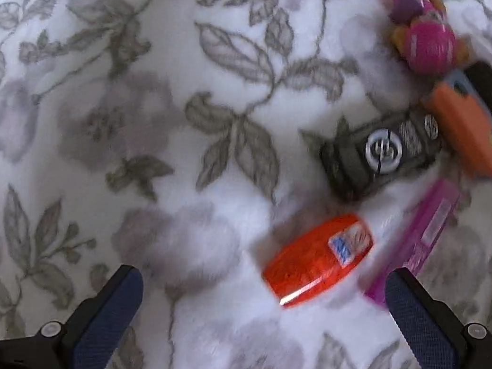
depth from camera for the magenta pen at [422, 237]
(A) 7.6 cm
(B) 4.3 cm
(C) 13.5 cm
(C)

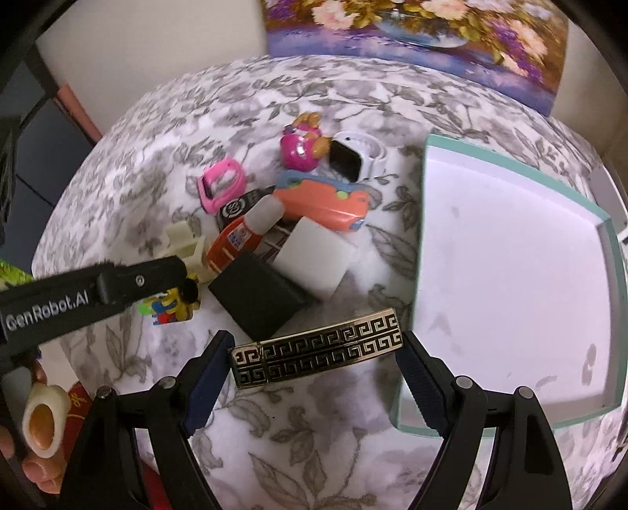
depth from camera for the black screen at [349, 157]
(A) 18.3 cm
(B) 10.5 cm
(A)

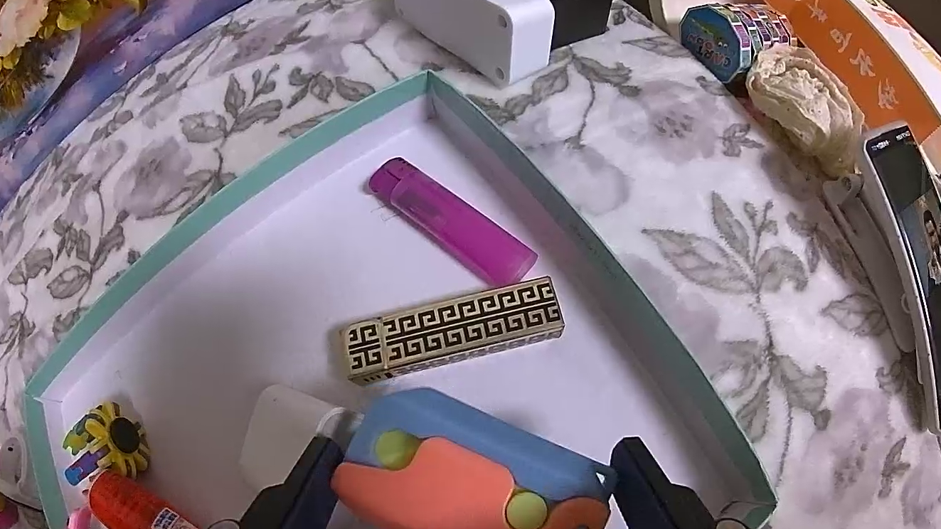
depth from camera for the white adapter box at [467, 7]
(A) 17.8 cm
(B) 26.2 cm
(A)

